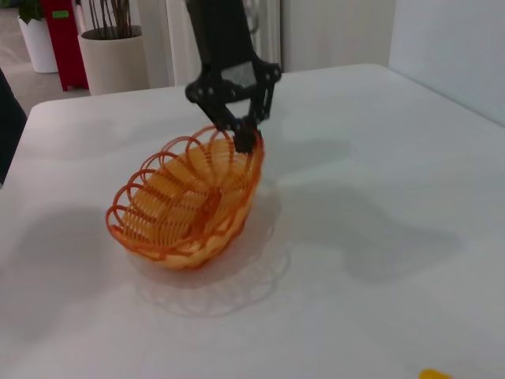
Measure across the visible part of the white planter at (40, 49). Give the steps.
Real size ≈ 36.9 cm
Edges: (32, 20), (47, 72)
Size in the image = √((47 − 32)² + (72 − 20)²) = 54 px
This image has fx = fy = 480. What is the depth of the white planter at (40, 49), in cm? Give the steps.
Depth = focal length × real size ÷ size in the image = 480 × 36.9 ÷ 54 = 328.0 cm
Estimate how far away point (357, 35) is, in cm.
106.4
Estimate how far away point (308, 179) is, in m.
0.509
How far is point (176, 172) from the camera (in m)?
0.449
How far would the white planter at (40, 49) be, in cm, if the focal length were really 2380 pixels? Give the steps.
Depth = focal length × real size ÷ size in the image = 2380 × 36.9 ÷ 54 = 1626.3 cm
